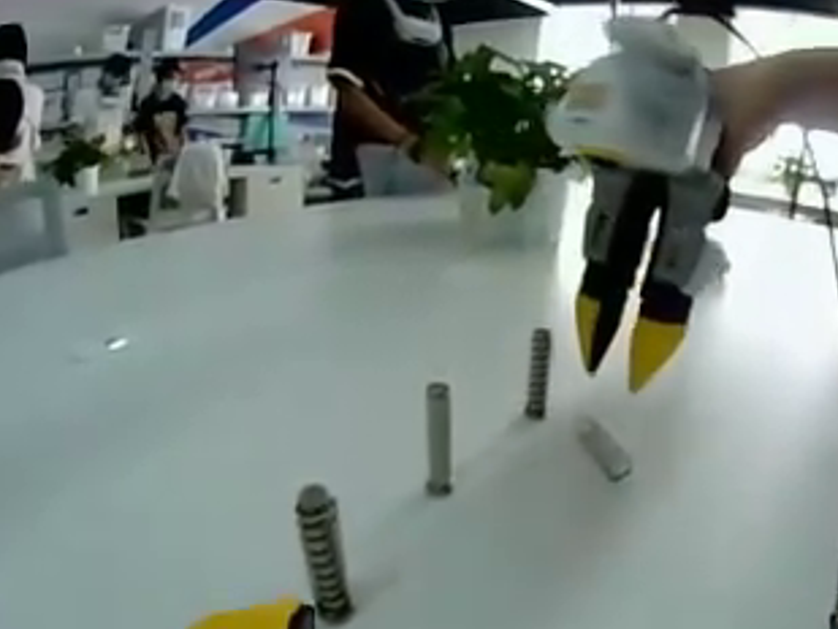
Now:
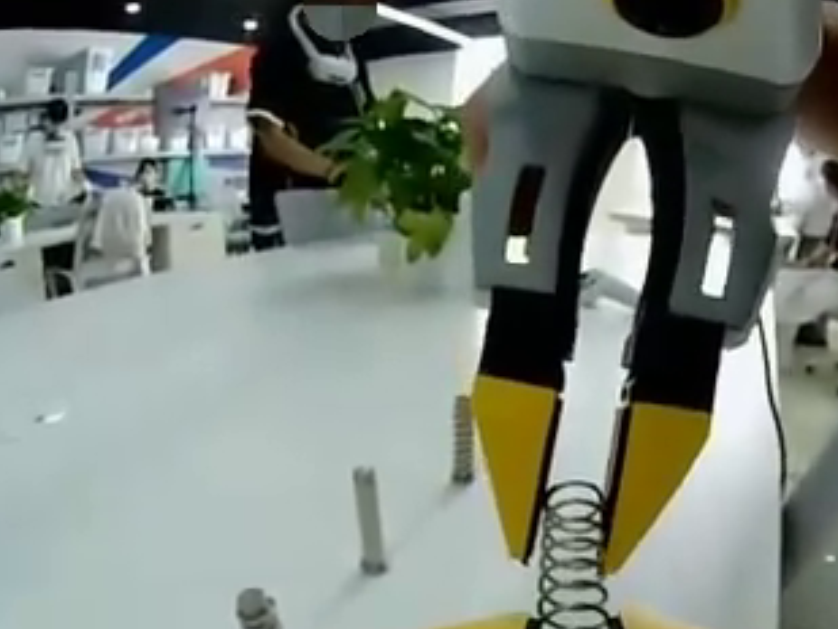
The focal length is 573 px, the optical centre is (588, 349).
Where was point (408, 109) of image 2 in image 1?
[493, 64]
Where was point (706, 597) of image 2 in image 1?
[773, 550]
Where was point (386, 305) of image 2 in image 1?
[466, 252]
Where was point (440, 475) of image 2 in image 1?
[514, 406]
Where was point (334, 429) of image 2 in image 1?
[410, 362]
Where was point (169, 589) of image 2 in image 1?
[230, 499]
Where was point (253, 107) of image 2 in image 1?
[334, 66]
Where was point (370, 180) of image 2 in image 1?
[453, 131]
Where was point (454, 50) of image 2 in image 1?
[539, 16]
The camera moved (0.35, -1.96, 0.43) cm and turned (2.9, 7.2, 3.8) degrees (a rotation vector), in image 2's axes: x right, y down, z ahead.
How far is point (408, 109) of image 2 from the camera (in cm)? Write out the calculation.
In image 1: (493, 64)
Lens distortion: too large to triangulate
Estimated depth ≈ 81.8 cm
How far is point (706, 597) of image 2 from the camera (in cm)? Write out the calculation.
In image 1: (773, 550)
Lens distortion: too large to triangulate
Estimated depth ≈ 27.2 cm
